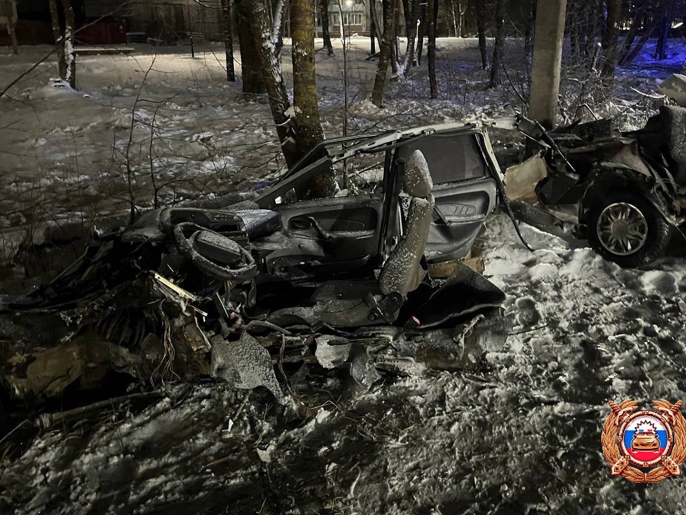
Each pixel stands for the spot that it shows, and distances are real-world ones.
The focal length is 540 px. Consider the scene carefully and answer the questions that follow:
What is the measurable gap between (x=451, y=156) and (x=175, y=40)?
29.2 m

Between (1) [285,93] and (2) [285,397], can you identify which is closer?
(2) [285,397]

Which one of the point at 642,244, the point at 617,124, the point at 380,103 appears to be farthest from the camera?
the point at 380,103

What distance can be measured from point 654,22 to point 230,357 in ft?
83.3

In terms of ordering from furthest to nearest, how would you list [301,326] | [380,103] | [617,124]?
[380,103], [617,124], [301,326]

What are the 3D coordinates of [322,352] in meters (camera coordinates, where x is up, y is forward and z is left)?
(-0.61, 3.51, 0.13)

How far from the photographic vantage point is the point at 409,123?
1233 centimetres

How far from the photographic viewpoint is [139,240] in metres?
3.62

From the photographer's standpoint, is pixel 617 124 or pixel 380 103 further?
pixel 380 103

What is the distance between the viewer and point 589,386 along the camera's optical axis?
143 inches

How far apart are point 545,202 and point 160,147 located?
7.40m

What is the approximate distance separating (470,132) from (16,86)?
14.1 meters

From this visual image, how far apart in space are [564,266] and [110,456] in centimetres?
426

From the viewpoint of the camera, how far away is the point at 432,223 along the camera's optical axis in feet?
15.2

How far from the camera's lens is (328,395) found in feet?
12.1

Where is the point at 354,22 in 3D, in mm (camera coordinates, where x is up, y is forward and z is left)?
(21139, 48837, -1046)

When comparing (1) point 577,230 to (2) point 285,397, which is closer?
(2) point 285,397

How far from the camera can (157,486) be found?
2.99m

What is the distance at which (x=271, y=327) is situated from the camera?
11.4 ft

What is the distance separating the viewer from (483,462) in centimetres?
306

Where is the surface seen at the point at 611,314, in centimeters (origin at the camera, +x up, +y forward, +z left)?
(-47, 448, -223)

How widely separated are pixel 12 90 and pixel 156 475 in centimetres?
1462

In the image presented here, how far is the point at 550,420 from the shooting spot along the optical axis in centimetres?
334
